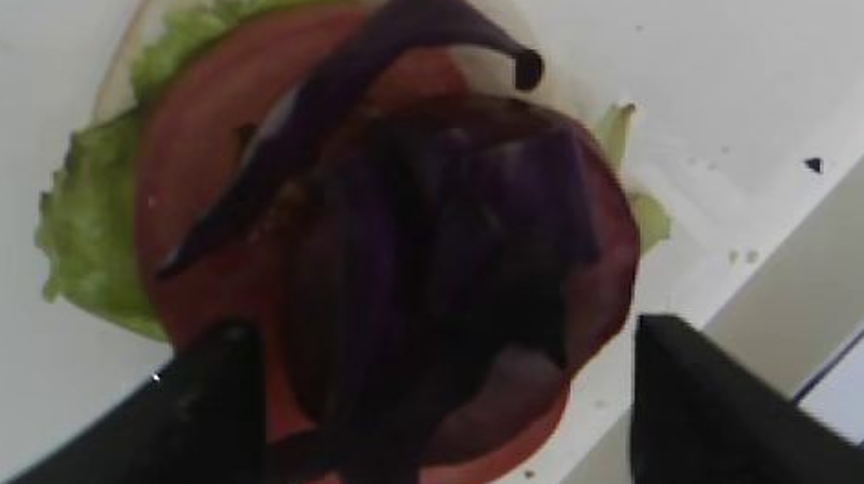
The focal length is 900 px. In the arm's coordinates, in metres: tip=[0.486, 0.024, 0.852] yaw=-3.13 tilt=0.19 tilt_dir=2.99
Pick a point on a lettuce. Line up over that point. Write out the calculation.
Lettuce: pixel (85, 239)
Spot straight below the gripper: (388, 194)
Gap right in the image ≈ -0.052 m
Gap up in the image ≈ 0.006 m (measured parallel to the ground, though from here the point appears below the landing spot)
Image right, in the arm's axes = (cos(yaw), sin(yaw)) = (cos(-3.13), sin(-3.13)) = (-1.000, -0.012)
Image up, in the arm's axes = (-sin(yaw), cos(yaw)) = (0.012, -1.000)
Move = gap right × image right + gap up × image up = -0.052 × (-1.000, -0.012) + 0.006 × (0.012, -1.000) = (0.052, -0.005) m
Target = tip + move = (0.486, 0.024) + (0.052, -0.005) = (0.538, 0.019) m
Distance to move = √(0.052² + (-0.005)²) = 0.052 m
Lined up to begin with (within 0.02 m)? 0.052 ≥ 0.02, so no
